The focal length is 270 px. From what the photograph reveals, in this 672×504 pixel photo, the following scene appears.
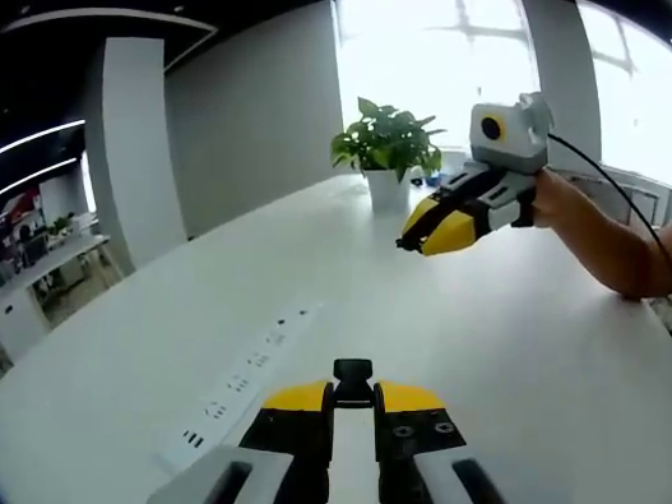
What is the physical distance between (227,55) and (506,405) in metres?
3.253

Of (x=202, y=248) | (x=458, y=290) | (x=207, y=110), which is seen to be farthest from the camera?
(x=207, y=110)

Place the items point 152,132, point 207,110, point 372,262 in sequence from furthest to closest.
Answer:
point 207,110 > point 152,132 > point 372,262

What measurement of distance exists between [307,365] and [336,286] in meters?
0.174

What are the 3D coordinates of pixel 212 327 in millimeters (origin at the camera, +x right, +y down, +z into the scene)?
(-186, 111, 363)

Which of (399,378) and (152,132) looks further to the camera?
(152,132)

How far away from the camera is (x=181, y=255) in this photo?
0.683 m

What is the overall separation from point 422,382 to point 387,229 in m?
0.474

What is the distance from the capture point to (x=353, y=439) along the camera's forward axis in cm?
18.8

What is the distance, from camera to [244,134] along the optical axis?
245.6cm

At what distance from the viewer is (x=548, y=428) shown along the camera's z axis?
143 mm

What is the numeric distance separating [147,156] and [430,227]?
2348 mm

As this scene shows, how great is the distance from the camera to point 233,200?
109.65 inches

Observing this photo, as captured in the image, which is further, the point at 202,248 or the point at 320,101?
the point at 320,101

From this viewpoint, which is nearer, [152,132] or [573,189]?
[573,189]

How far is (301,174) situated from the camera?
8.068ft

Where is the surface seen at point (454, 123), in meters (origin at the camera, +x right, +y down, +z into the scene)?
(0.973, -1.077, 1.908)

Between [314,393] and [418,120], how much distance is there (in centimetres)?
87.6

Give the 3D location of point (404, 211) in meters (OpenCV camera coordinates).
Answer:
(0.211, -0.126, 0.807)

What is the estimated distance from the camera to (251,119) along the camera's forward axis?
2.369 m

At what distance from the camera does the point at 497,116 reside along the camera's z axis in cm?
18.8

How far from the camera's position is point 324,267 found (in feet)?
1.658

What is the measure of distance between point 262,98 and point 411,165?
215.9cm
